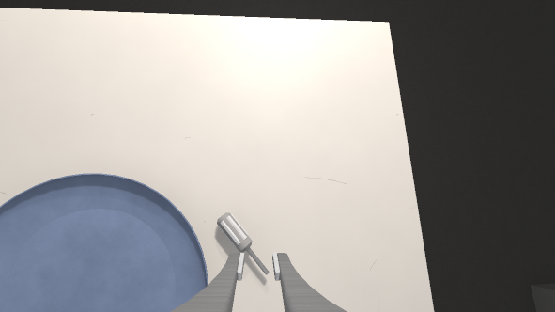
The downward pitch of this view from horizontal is 73°.
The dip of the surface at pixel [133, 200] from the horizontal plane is 14°.
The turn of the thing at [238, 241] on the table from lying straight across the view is 49°.
